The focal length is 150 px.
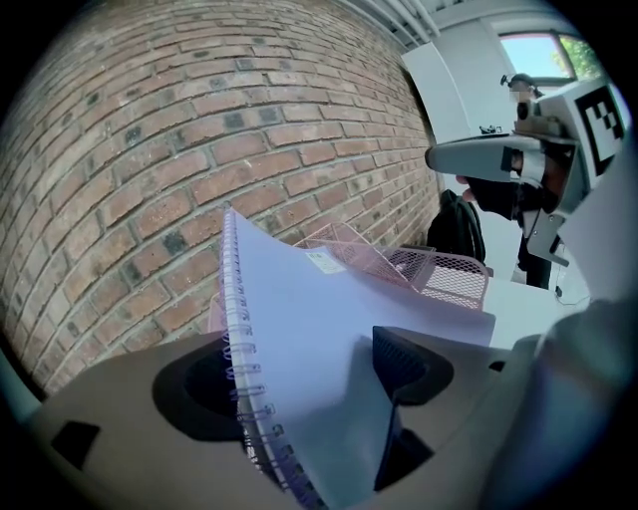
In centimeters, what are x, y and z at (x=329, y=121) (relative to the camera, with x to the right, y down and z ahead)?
(3.6, -37.6, 33.9)

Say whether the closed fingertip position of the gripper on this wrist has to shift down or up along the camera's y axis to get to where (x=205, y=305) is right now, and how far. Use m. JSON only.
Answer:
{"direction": "down", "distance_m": 0.047}

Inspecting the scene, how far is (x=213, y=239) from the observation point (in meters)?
0.248

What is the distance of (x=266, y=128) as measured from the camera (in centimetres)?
25.9

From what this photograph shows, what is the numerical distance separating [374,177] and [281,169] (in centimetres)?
33.8

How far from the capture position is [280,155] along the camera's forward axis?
290 mm

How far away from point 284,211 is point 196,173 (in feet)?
0.620

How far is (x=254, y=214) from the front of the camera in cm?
28.5

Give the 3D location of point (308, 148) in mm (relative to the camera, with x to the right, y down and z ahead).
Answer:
(-20, -259, 323)

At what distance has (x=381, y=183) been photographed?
19.67 inches

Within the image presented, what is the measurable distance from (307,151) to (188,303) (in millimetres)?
420

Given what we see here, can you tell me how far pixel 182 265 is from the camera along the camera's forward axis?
0.221 metres

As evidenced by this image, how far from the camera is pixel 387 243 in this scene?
1.885 feet

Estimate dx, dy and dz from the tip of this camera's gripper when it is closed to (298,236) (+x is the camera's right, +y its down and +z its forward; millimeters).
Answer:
(-50, -97, 239)

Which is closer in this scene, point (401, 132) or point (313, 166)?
point (313, 166)

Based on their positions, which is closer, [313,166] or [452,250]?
[313,166]

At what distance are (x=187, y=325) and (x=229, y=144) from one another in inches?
14.48

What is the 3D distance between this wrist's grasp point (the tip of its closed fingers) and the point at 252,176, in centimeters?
29.5

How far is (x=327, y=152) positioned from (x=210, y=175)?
0.938 feet

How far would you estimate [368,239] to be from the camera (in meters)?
0.499

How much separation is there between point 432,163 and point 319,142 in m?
0.318

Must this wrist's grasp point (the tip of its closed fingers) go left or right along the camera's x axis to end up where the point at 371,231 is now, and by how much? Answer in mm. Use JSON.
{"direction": "right", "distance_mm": 181}

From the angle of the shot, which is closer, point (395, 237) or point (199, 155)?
point (199, 155)

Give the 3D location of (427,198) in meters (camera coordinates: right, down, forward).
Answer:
(0.697, -0.356, 0.796)

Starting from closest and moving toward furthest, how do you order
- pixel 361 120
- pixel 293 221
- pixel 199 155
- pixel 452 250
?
pixel 199 155 < pixel 293 221 < pixel 361 120 < pixel 452 250

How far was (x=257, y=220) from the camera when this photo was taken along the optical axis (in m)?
0.290

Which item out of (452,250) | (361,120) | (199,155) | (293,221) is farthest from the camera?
(452,250)
